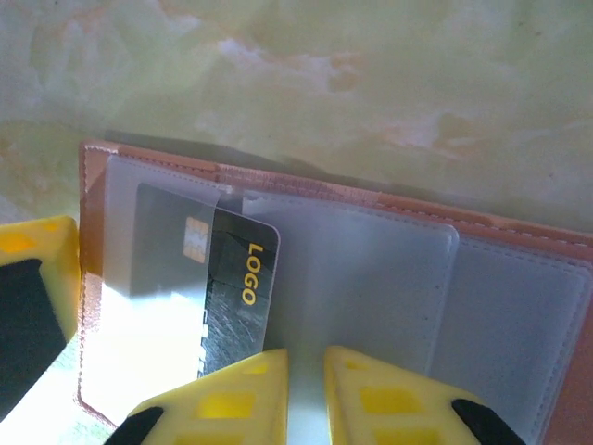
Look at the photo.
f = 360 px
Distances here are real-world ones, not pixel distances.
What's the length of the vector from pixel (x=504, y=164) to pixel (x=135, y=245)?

10.9 centimeters.

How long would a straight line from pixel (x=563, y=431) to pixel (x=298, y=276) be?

6.9 centimeters.

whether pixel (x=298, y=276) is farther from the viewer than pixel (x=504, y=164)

Yes.

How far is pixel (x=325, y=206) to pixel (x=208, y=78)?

5.1 centimeters.

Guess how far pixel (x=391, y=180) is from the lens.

8.7 centimeters.

